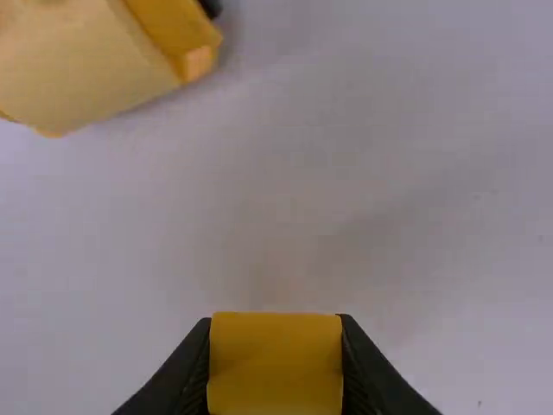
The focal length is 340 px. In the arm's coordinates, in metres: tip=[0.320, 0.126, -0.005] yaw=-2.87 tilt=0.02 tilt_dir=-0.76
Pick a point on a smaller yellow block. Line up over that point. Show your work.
Smaller yellow block: pixel (275, 364)
Where the gripper would land: (280, 335)
Offset right in the picture ≈ -0.001 m
Offset up in the picture ≈ 0.007 m (measured parallel to the ground, though from here the point appears below the landing spot)
Picture right, in the arm's axes = (cos(yaw), sin(yaw)) = (cos(-2.87), sin(-2.87)) = (-0.963, -0.268)
Picture up, in the arm's axes = (-sin(yaw), cos(yaw)) = (0.268, -0.963)
Move = offset right × picture right + offset up × picture up = -0.001 × (-0.963, -0.268) + 0.007 × (0.268, -0.963) = (0.003, -0.006) m
Goal = tip + move = (0.320, 0.126) + (0.003, -0.006) = (0.323, 0.120) m
Distance to move = √(0.003² + (-0.006)²) = 0.007 m
Lined up to begin with (within 0.02 m)? 0.007 < 0.02, so yes
